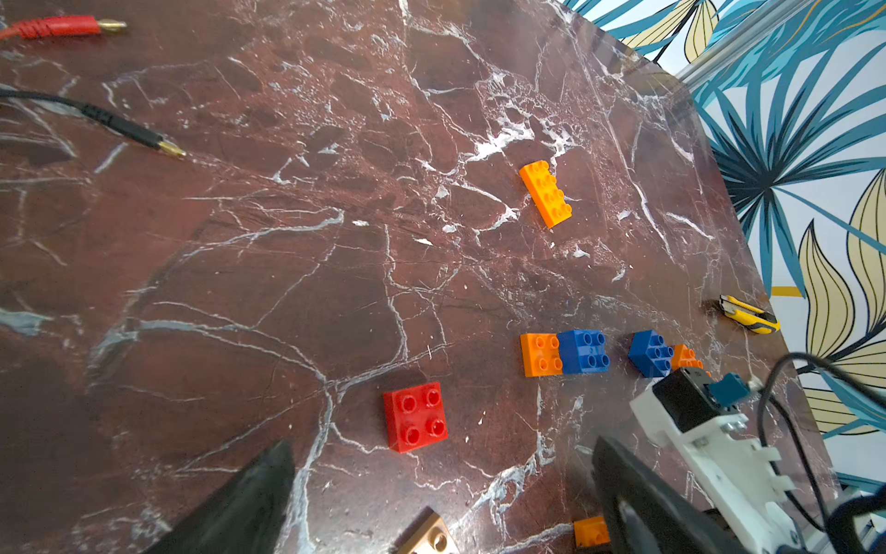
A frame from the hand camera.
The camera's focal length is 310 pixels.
Operator: Would it be incorrect to say the red square plastic brick at [413, 406] sits farther from the lens than the orange brick at [540, 181]? Return JSON.
Robot: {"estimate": "yes"}
Operator: Turn the image a quarter turn counterclockwise. Which of the red square plastic brick at [413, 406] or the orange brick at [540, 181] would then be further right? Return JSON.
Robot: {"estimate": "the red square plastic brick"}
